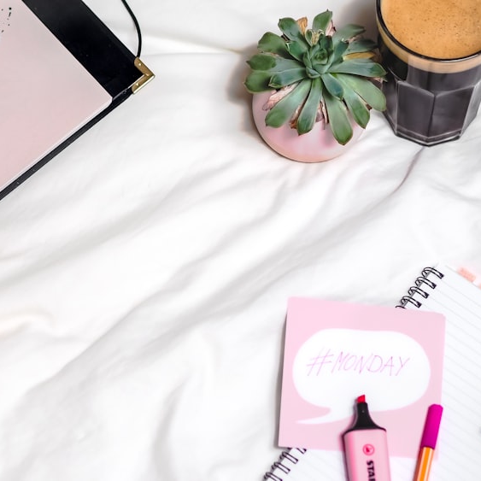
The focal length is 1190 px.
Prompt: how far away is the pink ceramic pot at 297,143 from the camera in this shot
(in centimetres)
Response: ~72.2cm.

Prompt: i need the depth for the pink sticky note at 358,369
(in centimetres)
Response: ~70.4cm.

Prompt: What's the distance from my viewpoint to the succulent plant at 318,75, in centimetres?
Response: ~68.2cm.

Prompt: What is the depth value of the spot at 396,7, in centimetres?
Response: ~69.5cm.

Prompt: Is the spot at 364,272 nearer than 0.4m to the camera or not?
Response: No.

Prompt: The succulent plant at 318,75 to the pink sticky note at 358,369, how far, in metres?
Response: ~0.174m.

